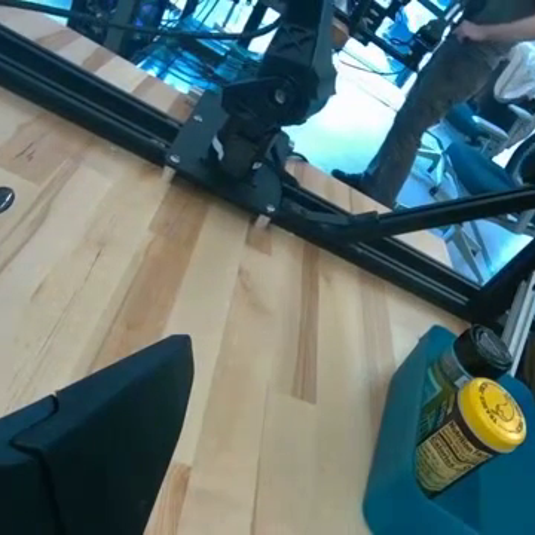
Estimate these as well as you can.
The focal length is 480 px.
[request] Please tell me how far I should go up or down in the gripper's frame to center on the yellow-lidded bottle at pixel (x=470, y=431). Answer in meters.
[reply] down: 0.144 m
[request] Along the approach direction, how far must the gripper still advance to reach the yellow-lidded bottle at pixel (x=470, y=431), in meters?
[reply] roughly 0.155 m
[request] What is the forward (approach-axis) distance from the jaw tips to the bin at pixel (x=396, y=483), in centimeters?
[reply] roughly 15.3 cm
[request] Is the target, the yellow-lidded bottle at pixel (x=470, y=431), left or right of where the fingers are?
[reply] right
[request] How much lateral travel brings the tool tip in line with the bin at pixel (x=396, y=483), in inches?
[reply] right: 1.4 in
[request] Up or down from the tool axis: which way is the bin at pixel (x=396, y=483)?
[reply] down
